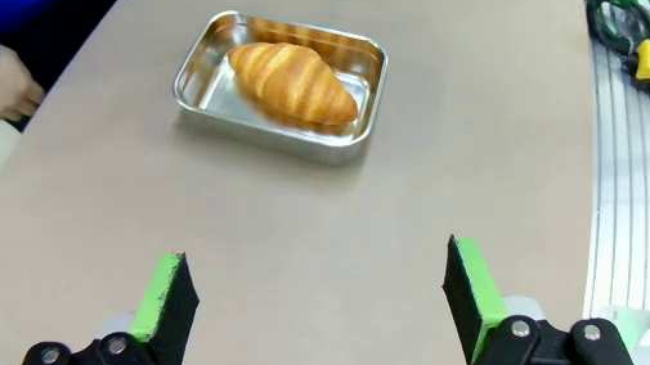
Input: Looking at this photo, what's the depth of the container @ 207,76? Say it as you would aloud.
Output: Forty-seven centimetres
Input: wondering how long the croissant @ 287,76 is
Say it as you would aloud.
Output: Thirteen centimetres
Input: How much jaw opening does the croissant @ 287,76 require? Say it as you would aloud.
Output: Seven centimetres
